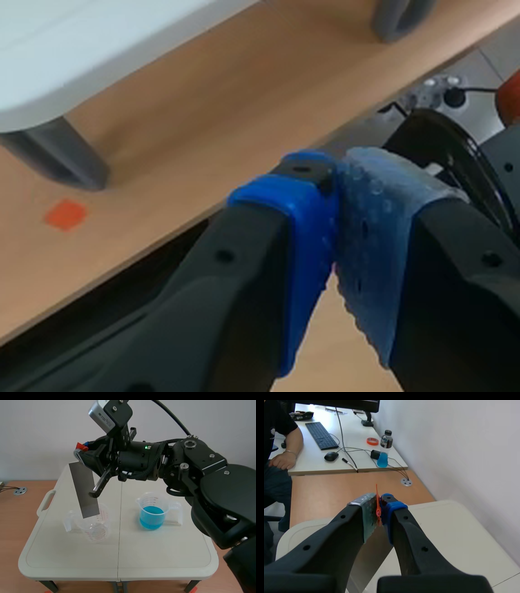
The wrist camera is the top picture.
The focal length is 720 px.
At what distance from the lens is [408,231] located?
0.354 feet

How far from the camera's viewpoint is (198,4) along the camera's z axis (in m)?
0.275

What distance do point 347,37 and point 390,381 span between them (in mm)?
236

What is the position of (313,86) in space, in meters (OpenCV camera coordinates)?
(0.038, -0.077, 0.498)

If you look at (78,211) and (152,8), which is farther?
(78,211)

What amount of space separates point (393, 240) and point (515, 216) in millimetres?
372

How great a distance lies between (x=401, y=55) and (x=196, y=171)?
0.547 ft

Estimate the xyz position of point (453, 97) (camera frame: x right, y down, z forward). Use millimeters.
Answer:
(331, -169, 1205)

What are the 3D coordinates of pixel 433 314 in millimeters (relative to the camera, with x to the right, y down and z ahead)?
(24, 17, 101)

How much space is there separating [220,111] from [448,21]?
0.178 meters

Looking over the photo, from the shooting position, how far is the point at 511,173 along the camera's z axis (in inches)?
18.39

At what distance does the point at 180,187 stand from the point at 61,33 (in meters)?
0.223

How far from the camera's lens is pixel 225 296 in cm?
8.6

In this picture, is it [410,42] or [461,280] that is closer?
[461,280]

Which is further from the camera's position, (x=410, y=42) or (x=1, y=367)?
(x=1, y=367)

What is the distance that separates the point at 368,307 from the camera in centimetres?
12.6

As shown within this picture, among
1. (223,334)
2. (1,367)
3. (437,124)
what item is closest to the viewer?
(223,334)

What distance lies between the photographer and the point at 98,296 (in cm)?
55.4

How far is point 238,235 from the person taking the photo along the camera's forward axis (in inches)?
4.01

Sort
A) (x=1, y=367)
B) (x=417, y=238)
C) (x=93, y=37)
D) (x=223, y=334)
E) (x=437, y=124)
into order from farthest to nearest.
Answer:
(x=1, y=367) > (x=437, y=124) > (x=93, y=37) > (x=417, y=238) > (x=223, y=334)

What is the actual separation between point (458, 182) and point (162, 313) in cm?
41.0

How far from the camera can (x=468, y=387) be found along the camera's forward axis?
92 mm

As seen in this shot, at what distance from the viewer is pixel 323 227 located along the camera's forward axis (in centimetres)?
12.7
